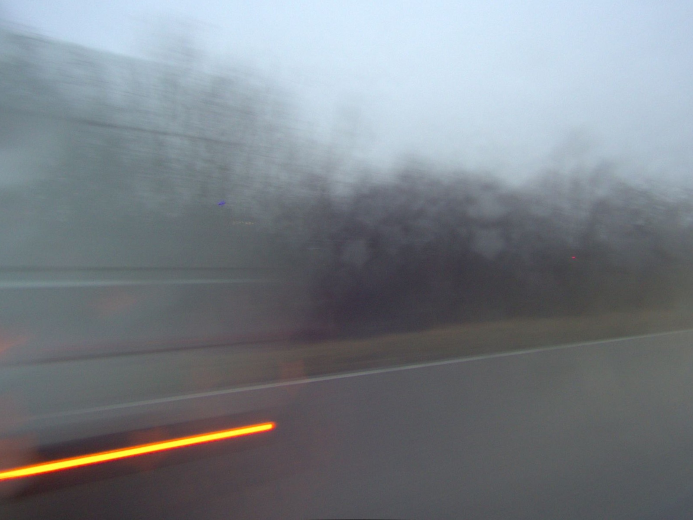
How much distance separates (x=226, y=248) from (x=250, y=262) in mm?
144

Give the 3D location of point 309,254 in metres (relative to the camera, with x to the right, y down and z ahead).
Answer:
(-0.21, -0.03, 2.39)

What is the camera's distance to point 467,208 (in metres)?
13.4

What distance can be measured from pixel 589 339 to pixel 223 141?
8482 mm

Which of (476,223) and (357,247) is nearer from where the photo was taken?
(357,247)

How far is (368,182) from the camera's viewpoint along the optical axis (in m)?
2.62

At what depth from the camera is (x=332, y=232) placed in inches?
96.0

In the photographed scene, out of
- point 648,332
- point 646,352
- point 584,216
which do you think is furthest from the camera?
point 584,216

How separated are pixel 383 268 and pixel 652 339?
836 centimetres

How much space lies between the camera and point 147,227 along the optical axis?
196 centimetres

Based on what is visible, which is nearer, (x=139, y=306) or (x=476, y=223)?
(x=139, y=306)

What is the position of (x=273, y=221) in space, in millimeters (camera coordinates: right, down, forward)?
(-390, -199, 2277)

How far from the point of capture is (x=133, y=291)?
6.28 feet

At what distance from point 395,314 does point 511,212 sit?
13.6 m

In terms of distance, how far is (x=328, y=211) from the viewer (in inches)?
97.4

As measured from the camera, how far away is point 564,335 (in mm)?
8563

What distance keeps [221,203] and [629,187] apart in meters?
23.2

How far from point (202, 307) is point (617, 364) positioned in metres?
6.61

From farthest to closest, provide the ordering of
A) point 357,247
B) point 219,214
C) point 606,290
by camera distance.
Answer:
point 606,290 → point 357,247 → point 219,214

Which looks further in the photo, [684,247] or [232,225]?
[684,247]

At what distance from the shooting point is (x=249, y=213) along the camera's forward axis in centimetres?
222

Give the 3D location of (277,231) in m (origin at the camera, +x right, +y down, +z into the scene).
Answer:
(-0.37, -0.15, 2.30)

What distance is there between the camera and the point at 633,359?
22.2 feet
